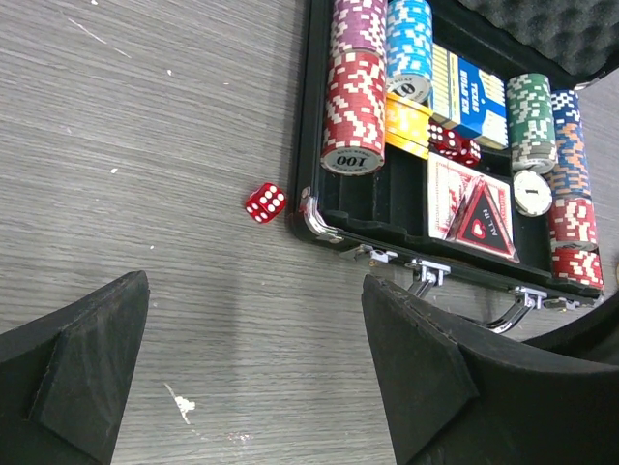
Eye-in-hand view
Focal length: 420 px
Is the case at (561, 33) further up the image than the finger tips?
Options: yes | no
yes
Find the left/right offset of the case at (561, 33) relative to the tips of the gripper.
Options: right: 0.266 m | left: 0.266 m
right: 0.266 m
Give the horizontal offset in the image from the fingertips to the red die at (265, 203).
Right: 0.006 m
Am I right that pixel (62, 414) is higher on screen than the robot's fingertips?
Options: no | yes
no
